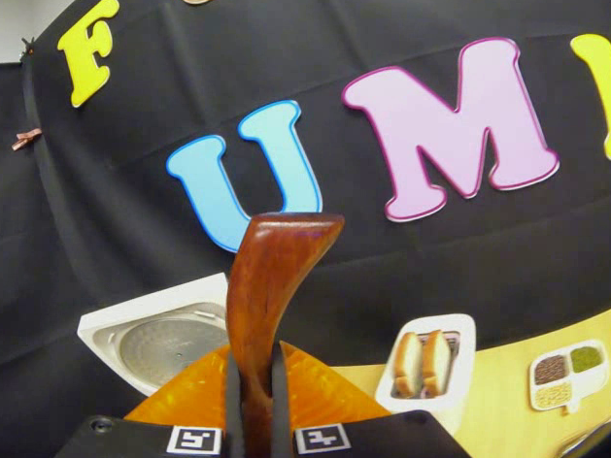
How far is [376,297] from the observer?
636mm

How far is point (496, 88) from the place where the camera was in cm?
42.9

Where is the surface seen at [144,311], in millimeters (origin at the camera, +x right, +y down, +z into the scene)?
(-184, 116, 321)

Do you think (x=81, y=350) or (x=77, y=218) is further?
(x=81, y=350)

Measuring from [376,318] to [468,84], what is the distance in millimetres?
557

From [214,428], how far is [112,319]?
335 mm

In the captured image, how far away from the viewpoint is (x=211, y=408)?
3.17 inches

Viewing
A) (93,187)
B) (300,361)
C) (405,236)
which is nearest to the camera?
(300,361)

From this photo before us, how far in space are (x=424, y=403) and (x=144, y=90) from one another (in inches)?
33.94

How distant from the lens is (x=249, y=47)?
523mm

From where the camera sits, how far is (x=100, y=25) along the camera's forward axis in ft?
1.74

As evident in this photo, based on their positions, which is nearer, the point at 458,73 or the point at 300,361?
the point at 300,361

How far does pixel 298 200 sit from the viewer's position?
604 mm

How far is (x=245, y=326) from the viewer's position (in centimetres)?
10.4

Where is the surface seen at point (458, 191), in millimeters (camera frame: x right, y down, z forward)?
(285, -70, 522)

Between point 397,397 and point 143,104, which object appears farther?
point 143,104

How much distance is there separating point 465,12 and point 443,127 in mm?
275

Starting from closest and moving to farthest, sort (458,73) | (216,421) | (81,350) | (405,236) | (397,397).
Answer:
(216,421)
(397,397)
(458,73)
(405,236)
(81,350)

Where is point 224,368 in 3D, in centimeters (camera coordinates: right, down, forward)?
(-2.9, 6.3, 10.9)

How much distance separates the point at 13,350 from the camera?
0.60m

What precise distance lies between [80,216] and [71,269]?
0.20 metres

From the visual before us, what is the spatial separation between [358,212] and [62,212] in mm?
773

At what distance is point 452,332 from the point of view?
428mm
